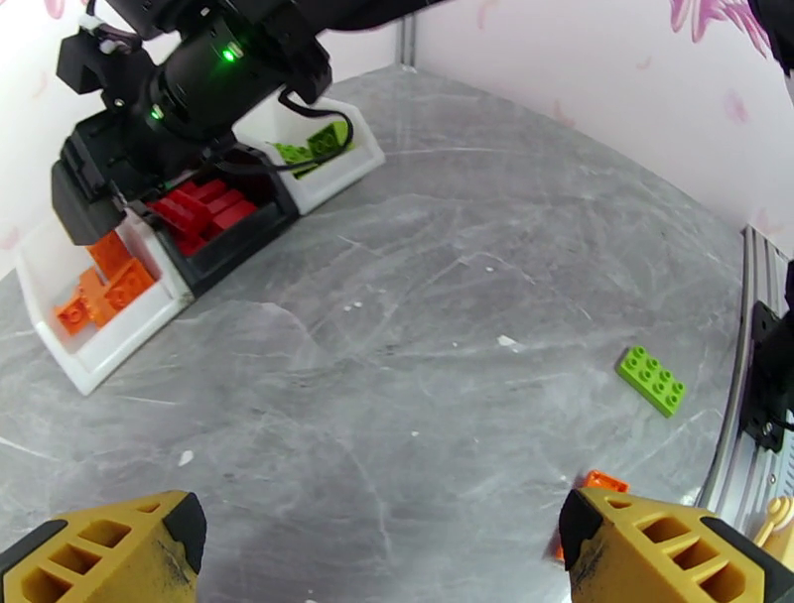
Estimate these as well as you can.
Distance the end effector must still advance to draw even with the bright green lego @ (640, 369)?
roughly 17.3 cm
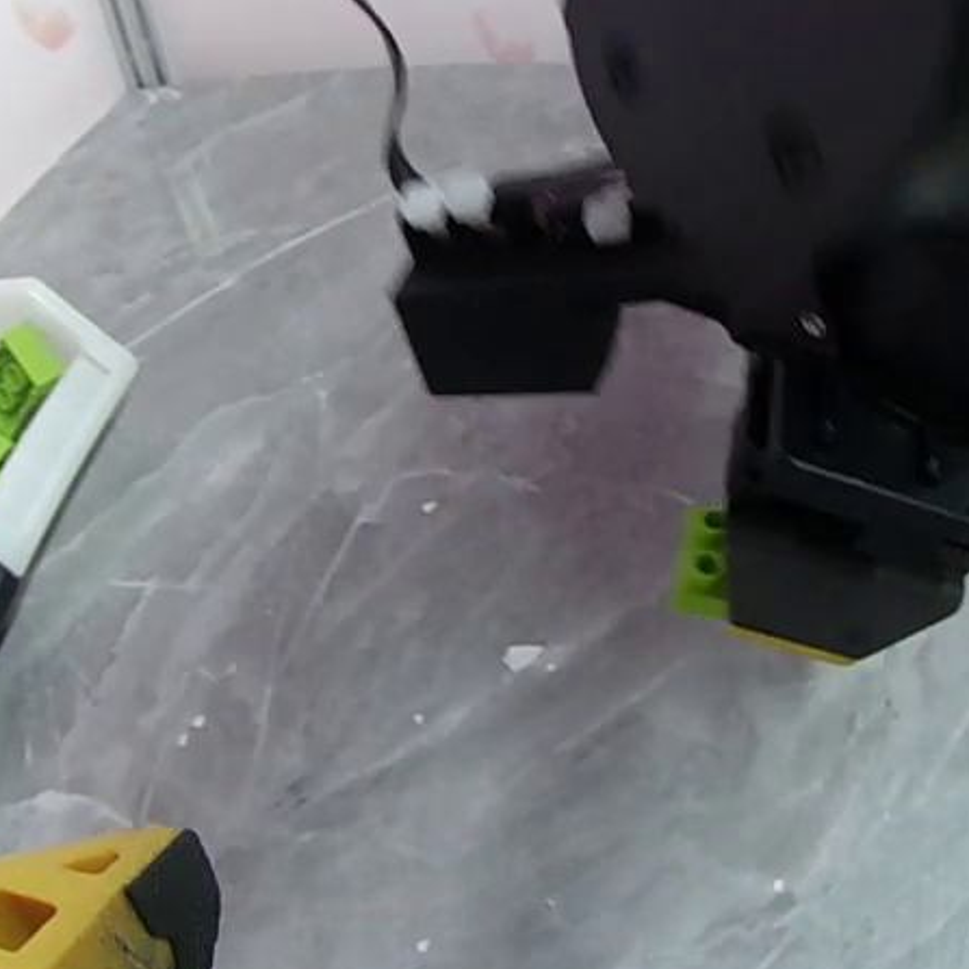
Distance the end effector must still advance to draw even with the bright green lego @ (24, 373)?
roughly 26.1 cm
